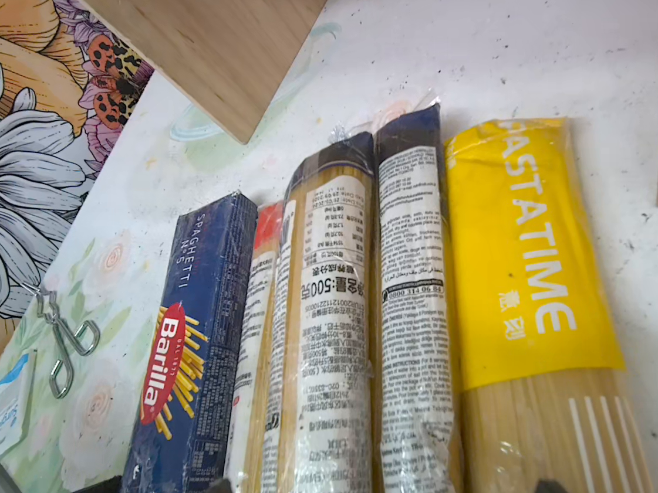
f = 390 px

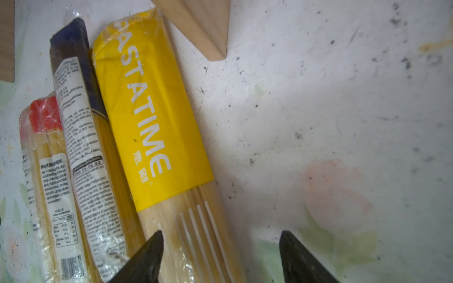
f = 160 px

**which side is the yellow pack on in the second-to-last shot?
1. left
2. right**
2.

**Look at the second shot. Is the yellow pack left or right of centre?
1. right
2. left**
2.

